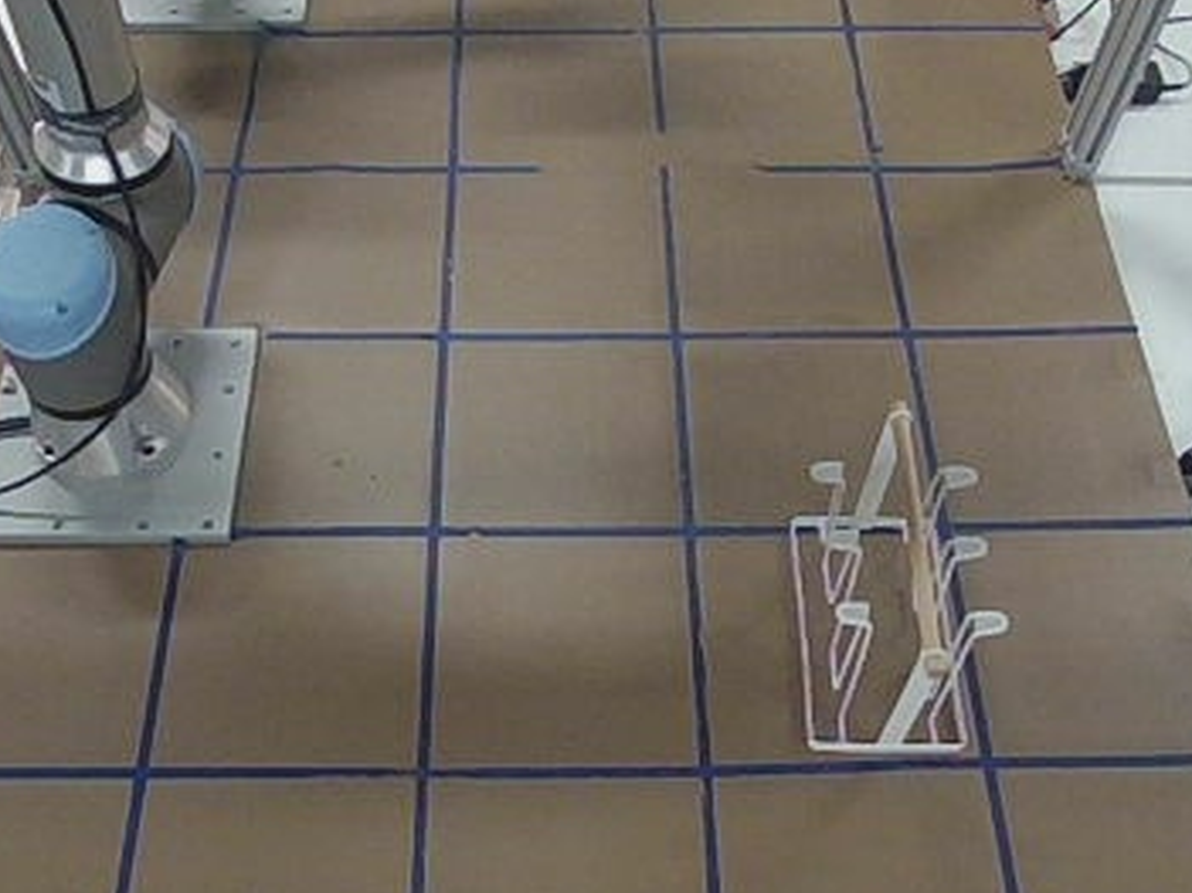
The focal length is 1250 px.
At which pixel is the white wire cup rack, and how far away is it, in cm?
(884, 657), 111.5 cm
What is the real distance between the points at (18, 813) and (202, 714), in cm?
16.7
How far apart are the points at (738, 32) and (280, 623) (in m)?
0.950
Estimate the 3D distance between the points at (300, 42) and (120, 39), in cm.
59.5
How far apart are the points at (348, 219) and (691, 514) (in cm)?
53.3
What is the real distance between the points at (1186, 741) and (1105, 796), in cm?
9.2
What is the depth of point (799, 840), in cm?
103.2
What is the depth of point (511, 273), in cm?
134.6
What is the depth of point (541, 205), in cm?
139.6
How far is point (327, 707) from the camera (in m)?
1.092
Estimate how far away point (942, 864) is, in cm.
102.1
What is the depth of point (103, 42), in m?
0.968
